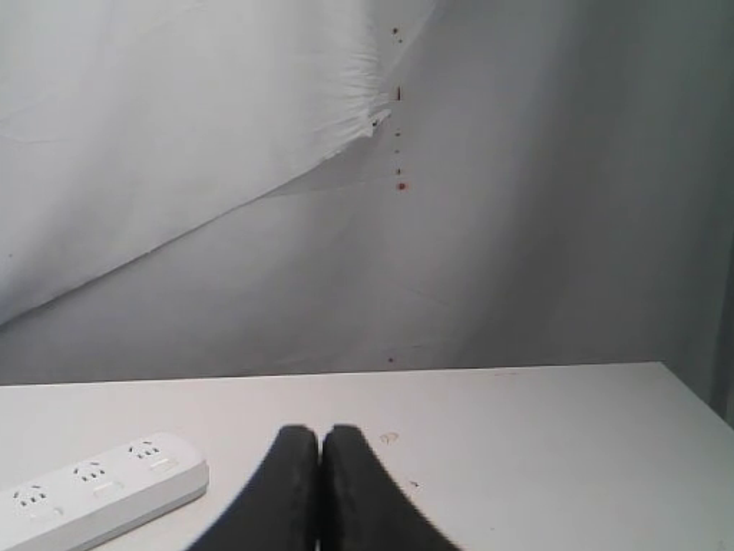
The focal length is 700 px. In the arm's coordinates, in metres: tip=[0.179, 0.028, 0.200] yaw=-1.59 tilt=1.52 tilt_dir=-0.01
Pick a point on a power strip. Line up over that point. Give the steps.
Power strip: at (12, 534)
Going straight down, the gripper lands: below the image
Error right in the image ≈ -0.196 m
Error up in the image ≈ 0.260 m
Image right, in the arm's axes = (cos(yaw), sin(yaw)) = (cos(-1.59), sin(-1.59)) = (-0.019, -1.000)
Image up, in the arm's axes = (-sin(yaw), cos(yaw)) = (1.000, -0.019)
Move = error right × image right + error up × image up = -0.196 × (-0.019, -1.000) + 0.260 × (1.000, -0.019) = (0.264, 0.191) m
Target = tip + move = (0.179, 0.028) + (0.264, 0.191) = (0.443, 0.219) m
Distance to move = √(0.264² + 0.191²) = 0.326 m
Lined up to begin with (within 0.02 m)? 0.326 ≥ 0.02, so no
